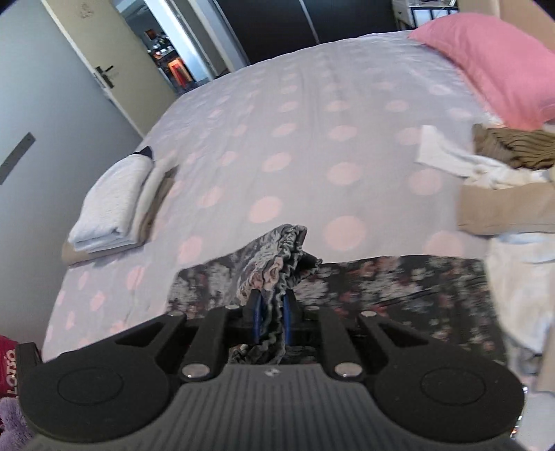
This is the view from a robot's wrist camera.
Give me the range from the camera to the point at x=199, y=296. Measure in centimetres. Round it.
That's 46 centimetres.
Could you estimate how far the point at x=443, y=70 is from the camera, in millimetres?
I'd say 621 millimetres.
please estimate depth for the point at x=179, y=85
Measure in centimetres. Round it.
Depth: 333 centimetres.
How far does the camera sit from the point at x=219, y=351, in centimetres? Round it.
That's 7 centimetres.
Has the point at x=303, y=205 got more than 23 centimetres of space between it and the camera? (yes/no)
Yes.
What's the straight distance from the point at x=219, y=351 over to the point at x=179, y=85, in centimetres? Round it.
Best guess: 426 centimetres.
